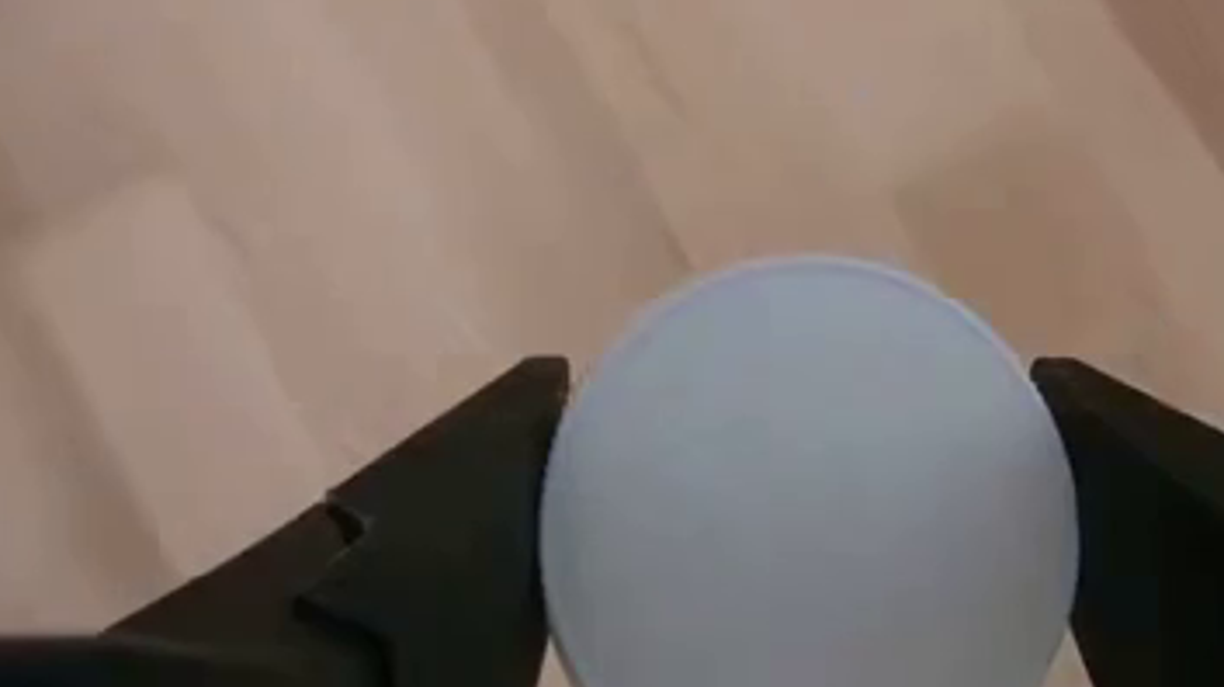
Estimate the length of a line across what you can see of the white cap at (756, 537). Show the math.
Physical size ≈ 4.1 cm
Edges: (539, 537), (1076, 537)
Size in pixels = 1076 - 539 = 537 px
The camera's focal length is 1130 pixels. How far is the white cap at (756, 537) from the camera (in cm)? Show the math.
Depth = focal length × physical size / size in pixels = 1130 × 4.1 / 537 = 8.6 cm
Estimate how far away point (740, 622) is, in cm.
8.3
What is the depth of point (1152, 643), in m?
0.084
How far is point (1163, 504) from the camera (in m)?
0.081
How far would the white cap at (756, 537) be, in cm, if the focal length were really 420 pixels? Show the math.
Depth = focal length × physical size / size in pixels = 420 × 4.1 / 537 = 3.2 cm
